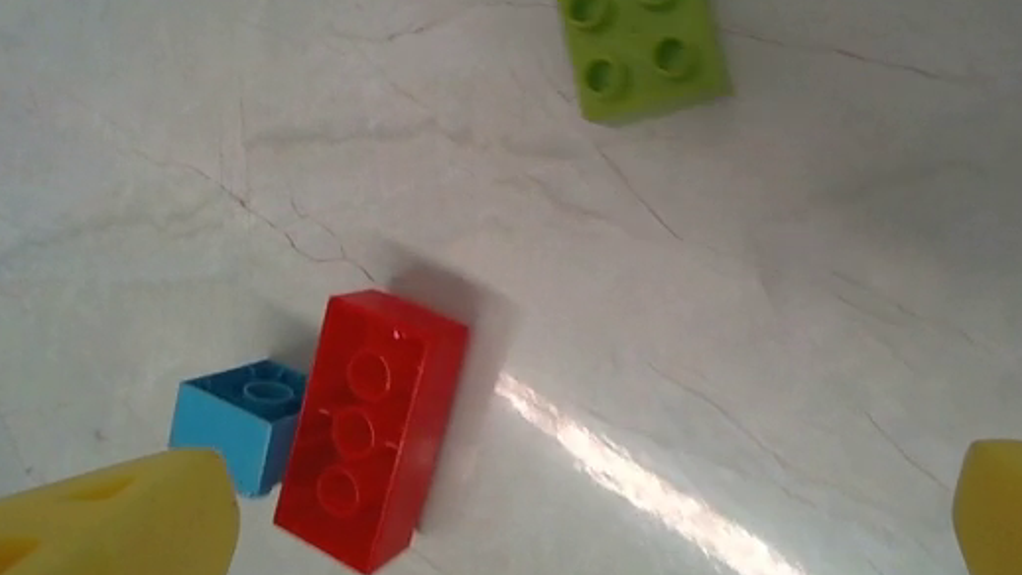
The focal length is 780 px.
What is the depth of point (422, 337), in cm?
18.6
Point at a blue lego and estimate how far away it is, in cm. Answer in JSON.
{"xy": [241, 412], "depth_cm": 19.3}
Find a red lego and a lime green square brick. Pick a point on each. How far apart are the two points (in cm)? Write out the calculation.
Red lego: at (388, 353), depth ≈ 19.0 cm
Lime green square brick: at (638, 28), depth ≈ 17.0 cm
Difference across the image ≈ 9.6 cm
Depth difference = 19.0 − 17.0 = 2.0 cm
Straight-line distance = √(difference across the image² + depth difference²) = √(9.6² + 2.0²) = 9.8 cm
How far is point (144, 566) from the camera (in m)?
0.077
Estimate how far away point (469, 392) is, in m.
0.205
